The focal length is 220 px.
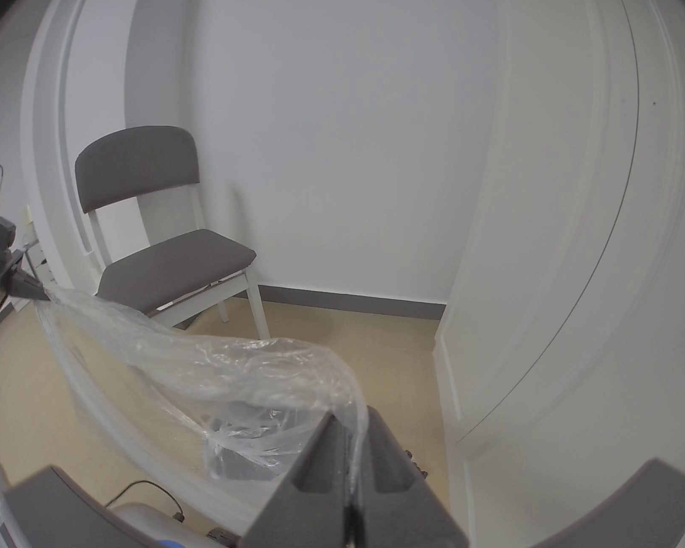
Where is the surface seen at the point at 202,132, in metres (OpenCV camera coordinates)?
(-0.551, -0.569, 0.693)

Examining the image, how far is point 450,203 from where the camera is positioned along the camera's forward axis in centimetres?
70.6

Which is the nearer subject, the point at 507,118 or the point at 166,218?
the point at 507,118

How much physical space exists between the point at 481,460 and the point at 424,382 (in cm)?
38.7

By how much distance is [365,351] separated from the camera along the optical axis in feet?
2.593

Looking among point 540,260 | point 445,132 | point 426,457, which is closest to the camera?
point 540,260

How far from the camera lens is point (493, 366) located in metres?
0.340

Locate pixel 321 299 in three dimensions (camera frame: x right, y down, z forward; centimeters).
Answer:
(-9.4, 11.8, 99.1)

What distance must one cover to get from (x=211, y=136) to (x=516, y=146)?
966 millimetres

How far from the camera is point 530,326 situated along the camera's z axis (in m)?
0.263

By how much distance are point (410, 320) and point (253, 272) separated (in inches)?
28.07

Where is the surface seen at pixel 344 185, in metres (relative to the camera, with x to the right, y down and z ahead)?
(0.007, -0.309, 0.739)

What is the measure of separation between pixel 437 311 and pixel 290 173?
0.827 metres

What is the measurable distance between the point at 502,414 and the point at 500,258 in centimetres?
29.4

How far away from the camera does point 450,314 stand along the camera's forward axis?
24.38 inches

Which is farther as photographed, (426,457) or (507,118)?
(426,457)

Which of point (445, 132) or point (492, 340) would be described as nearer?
point (492, 340)

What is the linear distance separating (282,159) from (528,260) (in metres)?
0.776

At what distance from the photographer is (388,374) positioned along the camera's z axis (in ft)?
2.304

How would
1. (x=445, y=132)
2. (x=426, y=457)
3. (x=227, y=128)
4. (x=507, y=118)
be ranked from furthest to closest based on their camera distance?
1. (x=227, y=128)
2. (x=445, y=132)
3. (x=426, y=457)
4. (x=507, y=118)

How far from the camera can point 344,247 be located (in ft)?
2.803

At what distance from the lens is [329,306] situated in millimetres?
1001

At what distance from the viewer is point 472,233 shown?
0.524m
